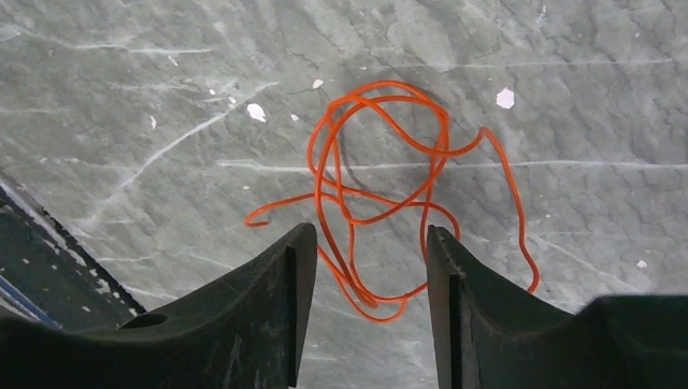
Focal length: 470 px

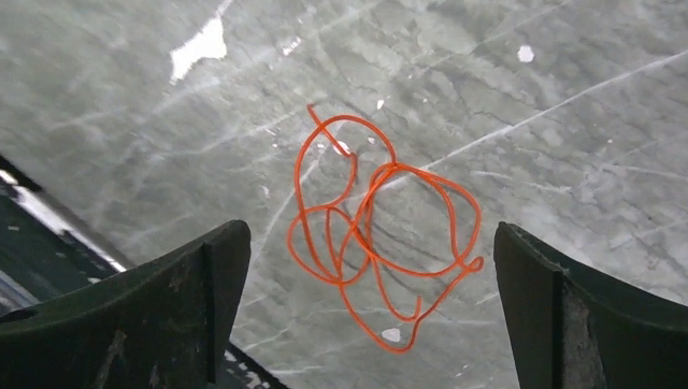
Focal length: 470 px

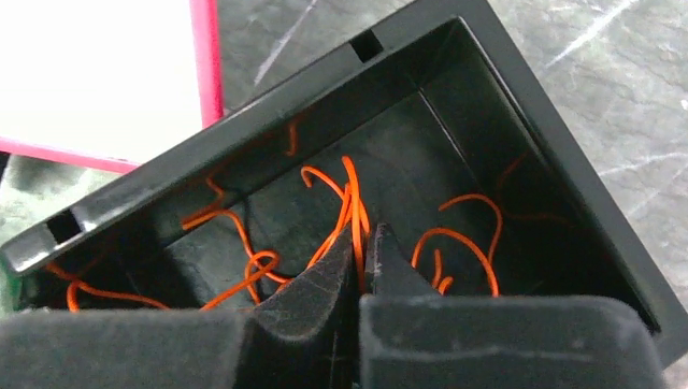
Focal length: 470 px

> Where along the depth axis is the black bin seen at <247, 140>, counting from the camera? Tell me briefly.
Estimated at 12cm.
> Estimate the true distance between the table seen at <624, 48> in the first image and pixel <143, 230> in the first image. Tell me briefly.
They're about 22cm apart.
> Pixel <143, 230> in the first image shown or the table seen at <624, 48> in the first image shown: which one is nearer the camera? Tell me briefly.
That's the table seen at <624, 48> in the first image shown.
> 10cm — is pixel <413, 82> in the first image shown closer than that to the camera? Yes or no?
no
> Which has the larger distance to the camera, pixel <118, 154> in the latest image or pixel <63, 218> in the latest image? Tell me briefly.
Farther: pixel <118, 154> in the latest image
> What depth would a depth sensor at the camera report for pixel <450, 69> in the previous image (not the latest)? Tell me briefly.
About 20cm from the camera.
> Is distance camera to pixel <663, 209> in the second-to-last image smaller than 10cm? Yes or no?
no
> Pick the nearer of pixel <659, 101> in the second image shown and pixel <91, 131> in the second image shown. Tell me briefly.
Pixel <659, 101> in the second image shown.
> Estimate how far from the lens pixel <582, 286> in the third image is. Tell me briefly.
15cm.
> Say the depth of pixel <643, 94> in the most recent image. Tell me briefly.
20cm, roughly.
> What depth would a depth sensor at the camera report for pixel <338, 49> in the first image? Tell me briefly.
Its depth is about 16cm.
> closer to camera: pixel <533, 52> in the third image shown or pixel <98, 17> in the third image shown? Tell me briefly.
It looks like pixel <98, 17> in the third image shown is nearer.
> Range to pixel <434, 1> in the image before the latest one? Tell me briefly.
It's roughly 20cm from the lens.
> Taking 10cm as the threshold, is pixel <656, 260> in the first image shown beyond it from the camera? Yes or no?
yes
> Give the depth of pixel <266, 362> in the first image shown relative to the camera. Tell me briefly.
Roughly 9cm from the viewpoint.
